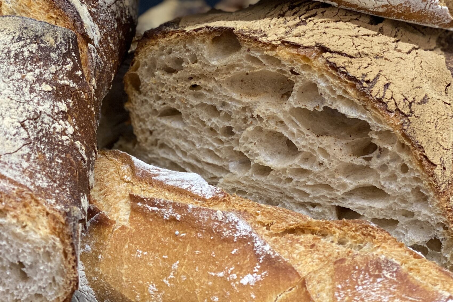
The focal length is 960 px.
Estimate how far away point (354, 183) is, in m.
0.390
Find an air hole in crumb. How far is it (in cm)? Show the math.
Location: (334, 125)
Opposite edges: (291, 110), (367, 138)
Apparent size = √((367 − 291)² + (138 − 110)²) = 81 px
True size ≈ 3.3 cm
Depth = focal length × true size ÷ apparent size = 960 × 3.3 ÷ 81 = 39.1 cm
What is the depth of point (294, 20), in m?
0.403
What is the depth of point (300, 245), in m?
0.362
